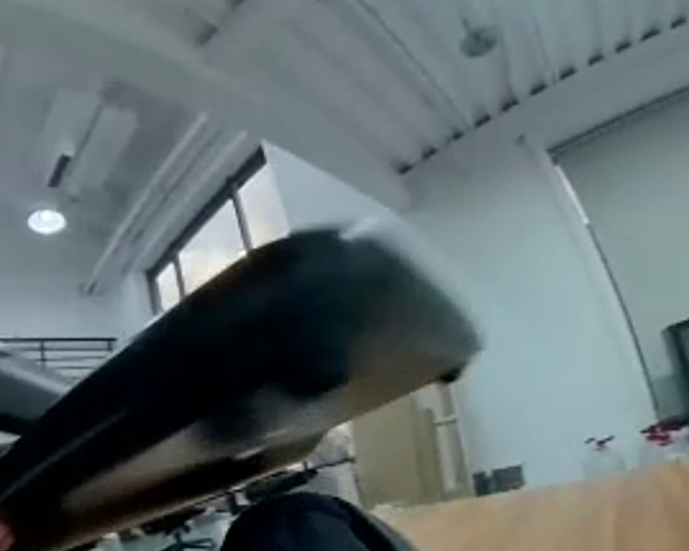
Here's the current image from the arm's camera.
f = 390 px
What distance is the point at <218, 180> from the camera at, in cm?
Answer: The camera is 537.5 cm from the point at <218, 180>.
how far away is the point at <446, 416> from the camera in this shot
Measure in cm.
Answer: 261.1 cm or so.
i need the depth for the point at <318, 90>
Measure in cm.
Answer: 237.5 cm, roughly.
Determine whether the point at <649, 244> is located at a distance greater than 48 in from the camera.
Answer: Yes
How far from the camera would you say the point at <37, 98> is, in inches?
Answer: Estimated at 149.5 in.
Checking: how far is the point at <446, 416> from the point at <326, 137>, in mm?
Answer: 2021 mm
